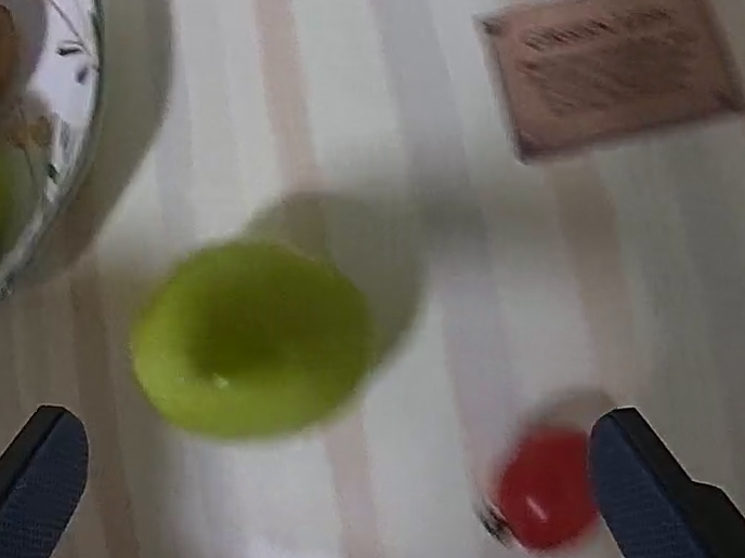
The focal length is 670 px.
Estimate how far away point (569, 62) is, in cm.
18.8
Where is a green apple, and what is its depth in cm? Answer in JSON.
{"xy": [251, 340], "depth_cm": 15.1}
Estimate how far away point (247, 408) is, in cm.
15.3
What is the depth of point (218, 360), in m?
0.152
